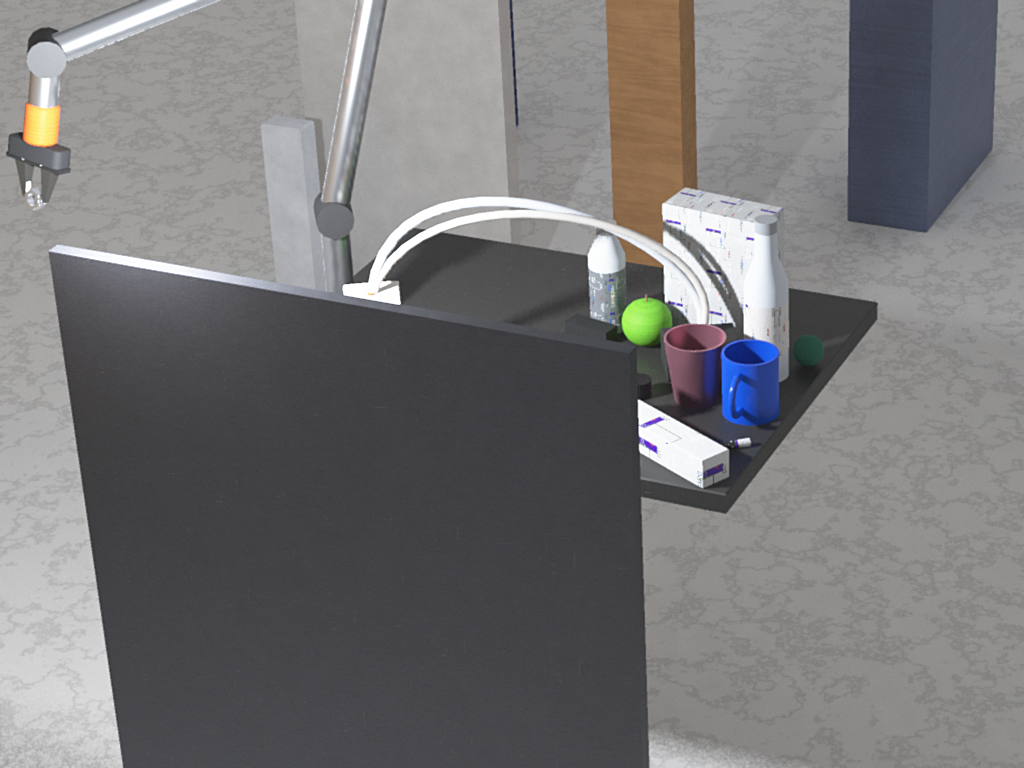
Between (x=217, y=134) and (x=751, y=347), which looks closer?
(x=751, y=347)

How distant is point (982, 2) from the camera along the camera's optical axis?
592.8cm

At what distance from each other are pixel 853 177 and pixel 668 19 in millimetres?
783

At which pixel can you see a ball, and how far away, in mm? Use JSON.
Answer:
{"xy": [808, 350], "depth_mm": 3626}

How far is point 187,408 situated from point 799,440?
200.7cm

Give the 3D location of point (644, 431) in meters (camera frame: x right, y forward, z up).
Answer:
(0.171, 3.440, -0.061)

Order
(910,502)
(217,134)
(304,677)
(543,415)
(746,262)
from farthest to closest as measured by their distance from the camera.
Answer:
(217,134)
(910,502)
(746,262)
(304,677)
(543,415)

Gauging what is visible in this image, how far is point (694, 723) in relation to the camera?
4.265 m

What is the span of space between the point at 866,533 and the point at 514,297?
1136 millimetres

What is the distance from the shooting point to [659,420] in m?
3.454

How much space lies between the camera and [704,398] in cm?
355.6

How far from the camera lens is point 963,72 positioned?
5884 mm

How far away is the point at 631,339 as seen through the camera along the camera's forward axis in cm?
371.2

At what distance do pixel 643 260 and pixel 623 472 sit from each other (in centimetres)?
253.9

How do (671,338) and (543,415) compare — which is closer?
(543,415)

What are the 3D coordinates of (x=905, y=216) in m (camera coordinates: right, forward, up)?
(0.860, 5.840, 0.366)

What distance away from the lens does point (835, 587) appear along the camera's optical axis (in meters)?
4.598

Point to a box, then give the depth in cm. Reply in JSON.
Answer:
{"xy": [681, 448], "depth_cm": 338.7}

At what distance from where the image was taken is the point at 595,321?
3752 millimetres
